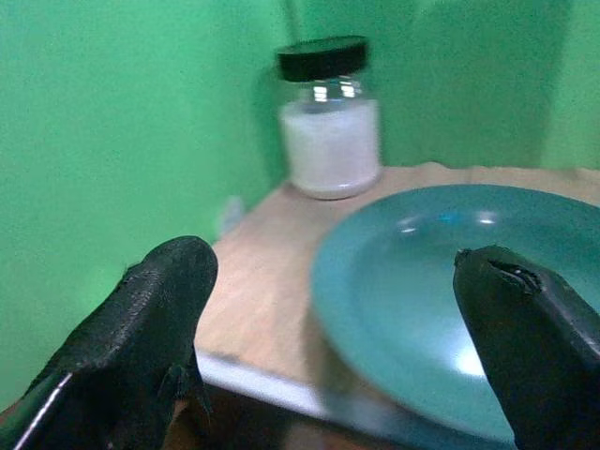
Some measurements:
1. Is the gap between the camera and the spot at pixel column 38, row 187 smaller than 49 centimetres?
yes
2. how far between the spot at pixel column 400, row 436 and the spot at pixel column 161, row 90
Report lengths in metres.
roughly 0.297 metres
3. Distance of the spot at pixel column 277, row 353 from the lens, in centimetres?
roughly 25.5 centimetres
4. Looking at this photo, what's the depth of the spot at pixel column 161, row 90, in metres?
roughly 0.308 metres
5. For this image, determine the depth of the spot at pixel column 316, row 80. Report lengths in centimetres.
roughly 37.3 centimetres
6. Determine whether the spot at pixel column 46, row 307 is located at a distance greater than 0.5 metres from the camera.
no
